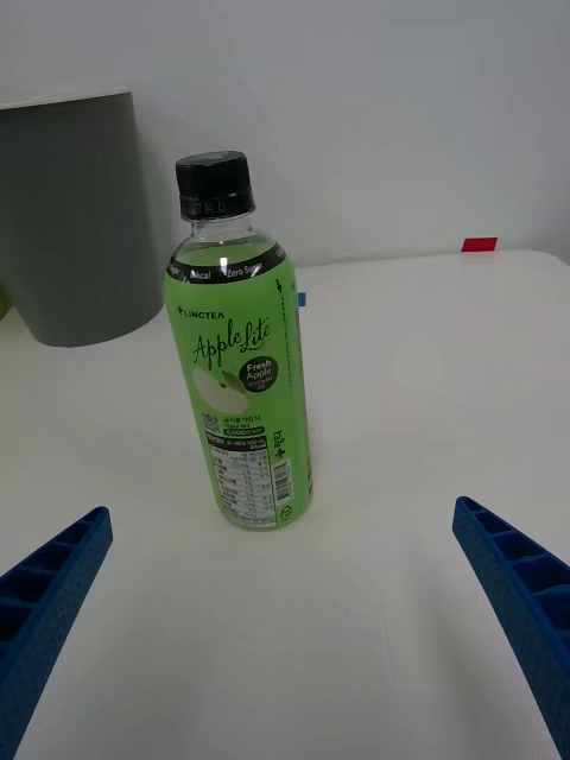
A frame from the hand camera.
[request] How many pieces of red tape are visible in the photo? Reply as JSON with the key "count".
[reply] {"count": 1}
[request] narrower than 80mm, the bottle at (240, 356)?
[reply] yes
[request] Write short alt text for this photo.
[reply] Green apple drink on a white table
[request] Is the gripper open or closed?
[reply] It is open
